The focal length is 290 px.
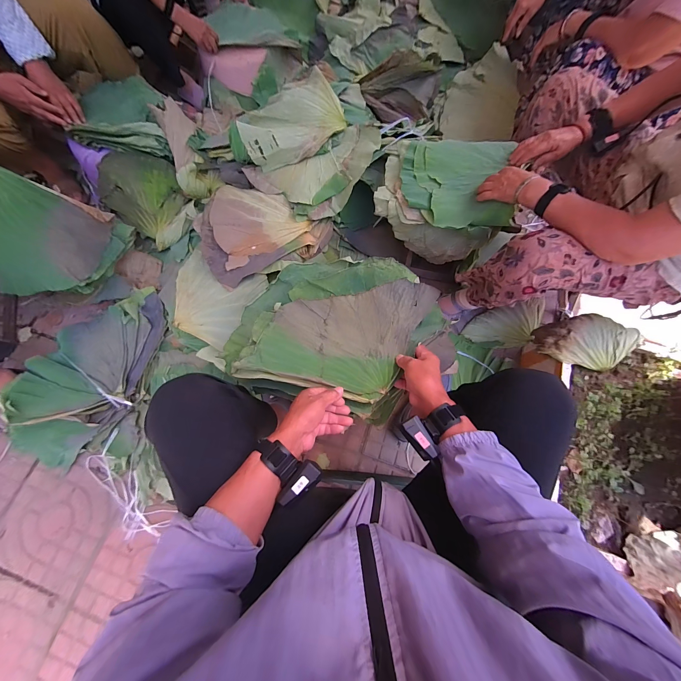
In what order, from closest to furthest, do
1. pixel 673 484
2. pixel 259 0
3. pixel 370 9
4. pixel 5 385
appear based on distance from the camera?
pixel 673 484, pixel 5 385, pixel 370 9, pixel 259 0

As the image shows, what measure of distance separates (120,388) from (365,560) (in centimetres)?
92.1

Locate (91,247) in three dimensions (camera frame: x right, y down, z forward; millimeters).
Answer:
(-755, -283, 871)

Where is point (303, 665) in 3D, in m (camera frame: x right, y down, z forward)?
(-0.027, 0.238, 0.211)

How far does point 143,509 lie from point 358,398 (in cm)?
80.0

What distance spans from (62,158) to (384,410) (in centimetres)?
177.1

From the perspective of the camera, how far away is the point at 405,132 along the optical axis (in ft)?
3.183

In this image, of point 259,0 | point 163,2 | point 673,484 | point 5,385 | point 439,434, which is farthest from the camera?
point 259,0

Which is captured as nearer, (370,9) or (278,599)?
(278,599)

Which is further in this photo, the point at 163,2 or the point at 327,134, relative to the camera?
the point at 163,2

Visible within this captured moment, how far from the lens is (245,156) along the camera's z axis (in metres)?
0.904

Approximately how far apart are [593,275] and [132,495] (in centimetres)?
132.0

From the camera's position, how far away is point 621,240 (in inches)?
20.21

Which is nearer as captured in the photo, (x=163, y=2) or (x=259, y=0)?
(x=163, y=2)

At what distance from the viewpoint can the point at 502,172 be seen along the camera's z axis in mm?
694

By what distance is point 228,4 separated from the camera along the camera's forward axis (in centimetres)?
129.2

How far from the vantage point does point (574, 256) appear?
1.817 ft

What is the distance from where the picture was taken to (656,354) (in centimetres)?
76.2

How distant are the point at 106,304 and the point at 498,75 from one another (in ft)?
5.966

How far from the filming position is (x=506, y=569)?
0.307 m

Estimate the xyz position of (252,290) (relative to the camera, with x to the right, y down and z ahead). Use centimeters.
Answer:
(-27.6, -15.8, 90.2)

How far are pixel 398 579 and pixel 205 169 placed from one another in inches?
49.10

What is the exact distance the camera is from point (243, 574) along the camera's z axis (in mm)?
366
